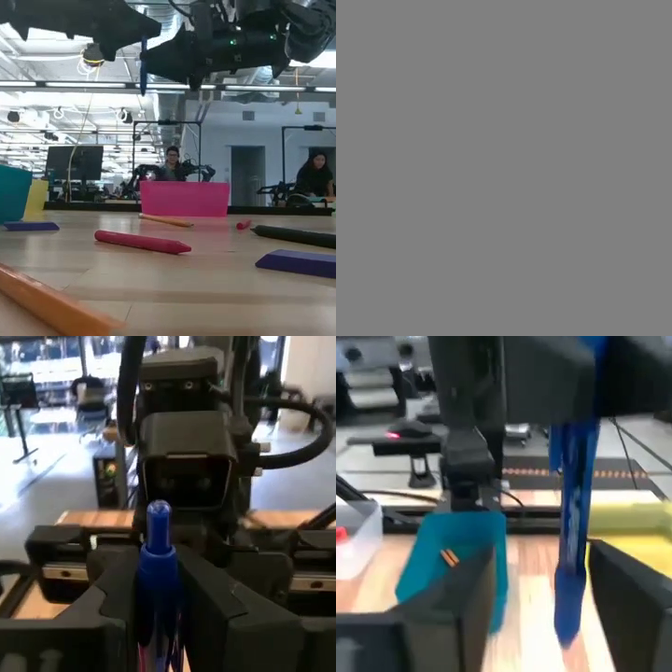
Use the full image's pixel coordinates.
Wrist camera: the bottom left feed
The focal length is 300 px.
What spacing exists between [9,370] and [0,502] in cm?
225.3

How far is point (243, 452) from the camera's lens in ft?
0.530

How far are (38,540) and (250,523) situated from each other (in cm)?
60.9

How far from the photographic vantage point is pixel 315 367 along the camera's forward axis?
4157 mm

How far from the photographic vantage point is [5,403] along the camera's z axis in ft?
12.046

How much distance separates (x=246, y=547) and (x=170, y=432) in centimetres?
7.2

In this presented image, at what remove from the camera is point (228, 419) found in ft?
0.540

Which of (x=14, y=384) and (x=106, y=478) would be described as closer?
(x=106, y=478)

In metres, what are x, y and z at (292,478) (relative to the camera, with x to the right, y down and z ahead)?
(1.252, -0.261, 3.277)

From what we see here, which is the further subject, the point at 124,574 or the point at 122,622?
the point at 124,574

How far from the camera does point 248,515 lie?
0.747 metres

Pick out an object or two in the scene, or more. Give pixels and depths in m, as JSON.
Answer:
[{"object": "blue pen", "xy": [154, 551], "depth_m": 0.081}]

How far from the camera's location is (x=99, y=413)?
369.1 cm

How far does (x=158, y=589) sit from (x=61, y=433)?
4690 mm

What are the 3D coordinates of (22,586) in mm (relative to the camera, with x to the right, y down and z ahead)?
(-264, 151, 517)

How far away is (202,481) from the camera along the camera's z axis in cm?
15.9

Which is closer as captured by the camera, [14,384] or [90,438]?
[14,384]

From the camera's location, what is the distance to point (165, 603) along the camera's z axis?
0.082m
